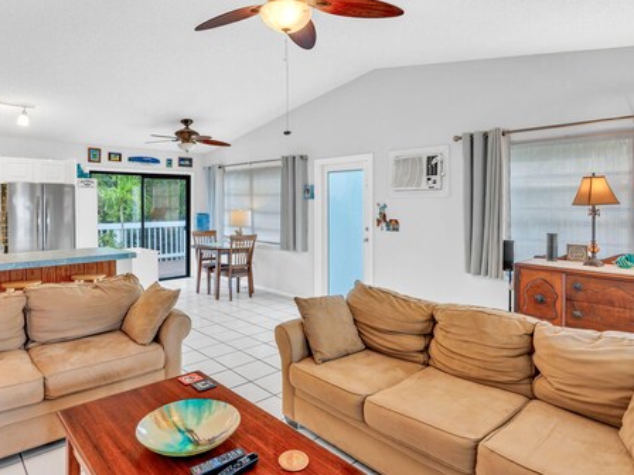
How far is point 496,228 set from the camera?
13.2ft

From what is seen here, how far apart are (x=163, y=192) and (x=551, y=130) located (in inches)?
238

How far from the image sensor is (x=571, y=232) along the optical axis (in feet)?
12.3

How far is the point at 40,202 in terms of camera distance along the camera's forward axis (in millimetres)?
5189

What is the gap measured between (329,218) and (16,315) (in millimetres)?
3772

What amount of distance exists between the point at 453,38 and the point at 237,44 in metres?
1.91

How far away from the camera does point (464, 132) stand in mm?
4263

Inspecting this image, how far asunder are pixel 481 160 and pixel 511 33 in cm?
117

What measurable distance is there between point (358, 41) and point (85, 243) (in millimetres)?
4424

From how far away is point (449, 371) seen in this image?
8.00ft

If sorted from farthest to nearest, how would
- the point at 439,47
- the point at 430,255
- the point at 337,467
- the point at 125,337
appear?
the point at 430,255 > the point at 439,47 > the point at 125,337 > the point at 337,467

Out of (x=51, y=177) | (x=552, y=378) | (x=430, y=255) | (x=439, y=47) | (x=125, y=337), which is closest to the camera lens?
(x=552, y=378)

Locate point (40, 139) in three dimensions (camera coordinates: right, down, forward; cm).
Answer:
(-398, -142, 596)

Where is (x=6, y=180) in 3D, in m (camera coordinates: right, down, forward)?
(-4.02, -0.75, 5.38)

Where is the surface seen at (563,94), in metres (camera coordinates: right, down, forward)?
(2.09, -1.22, 3.67)

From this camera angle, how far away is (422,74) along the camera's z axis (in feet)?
14.8

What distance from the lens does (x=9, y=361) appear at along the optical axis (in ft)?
8.08

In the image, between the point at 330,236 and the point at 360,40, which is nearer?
the point at 360,40

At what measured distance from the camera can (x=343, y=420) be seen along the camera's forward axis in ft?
7.73

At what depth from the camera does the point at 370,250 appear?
5.21 metres

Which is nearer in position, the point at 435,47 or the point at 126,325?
the point at 126,325

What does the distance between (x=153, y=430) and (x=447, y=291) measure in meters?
3.43

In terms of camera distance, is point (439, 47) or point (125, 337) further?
point (439, 47)
